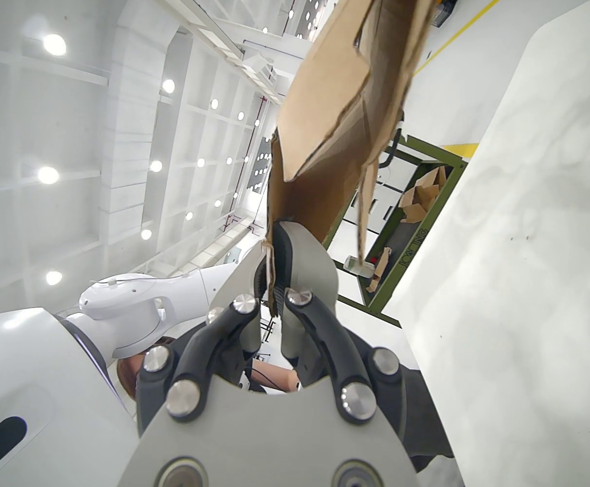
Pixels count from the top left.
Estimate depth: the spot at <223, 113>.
4.70 meters, roughly.
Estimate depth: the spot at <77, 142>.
Maybe 2.88 meters.
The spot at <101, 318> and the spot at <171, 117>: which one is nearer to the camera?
Pretty sure it's the spot at <101, 318>.
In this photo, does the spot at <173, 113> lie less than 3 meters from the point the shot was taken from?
no
